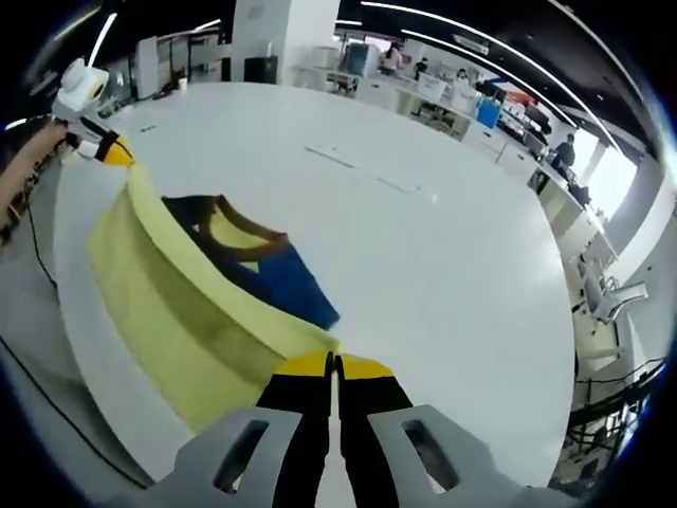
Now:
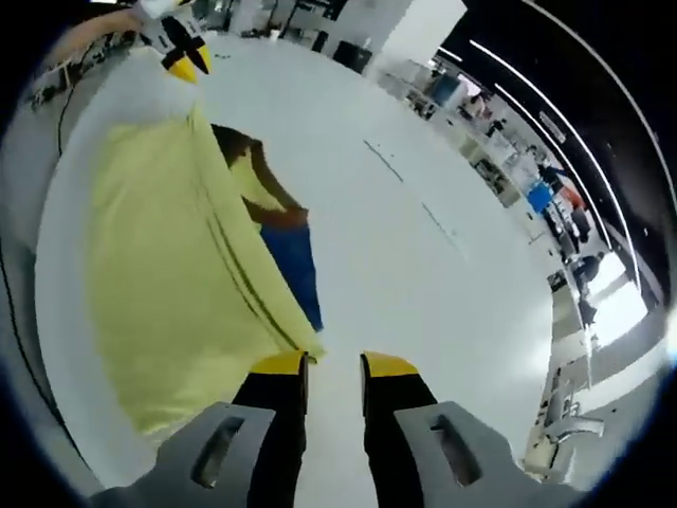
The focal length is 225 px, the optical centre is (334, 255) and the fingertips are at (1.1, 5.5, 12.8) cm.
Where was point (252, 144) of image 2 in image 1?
[217, 200]
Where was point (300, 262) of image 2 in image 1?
[301, 274]
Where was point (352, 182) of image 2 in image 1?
[311, 191]
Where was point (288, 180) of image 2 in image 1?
[259, 216]
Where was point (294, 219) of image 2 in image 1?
[279, 245]
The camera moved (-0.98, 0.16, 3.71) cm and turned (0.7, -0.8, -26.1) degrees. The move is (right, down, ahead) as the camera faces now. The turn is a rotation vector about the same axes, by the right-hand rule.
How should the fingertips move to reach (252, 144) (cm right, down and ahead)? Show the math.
Match in image 1: (217, 200)
Lens distortion: too large to triangulate
Estimated depth ≈ 25.0 cm
Right of the camera ≈ -10.5 cm
Down from the camera ≈ -14.2 cm
From the fingertips = (right, down, depth) − fingertips = (-10.5, -14.2, 25.0) − (1.1, 5.5, 12.8) = (-11.6, -19.7, 12.2) cm
Between the fingers? no
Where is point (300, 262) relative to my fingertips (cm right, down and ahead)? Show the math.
Match in image 1: (301, 274)
Lens distortion: small
With the camera's turn undone = (301, 274) rotated by (-0.7, 0.8, 26.1) degrees = (298, 261)
Disparity in x = 298 − 300 = -2 px, too small to triangulate
Estimated depth ≈ 20.2 cm
Right of the camera = (x − centre x) × depth ÷ focal length = (300 − 334) × 20.2 ÷ 225 = -3.1 cm
Down from the camera = (y − centre y) × depth ÷ focal length = (262 − 255) × 20.2 ÷ 225 = 0.6 cm
From the fingertips = (right, down, depth) − fingertips = (-3.1, 0.6, 20.2) − (1.1, 5.5, 12.8) = (-4.2, -4.9, 7.4) cm
Between the fingers? no
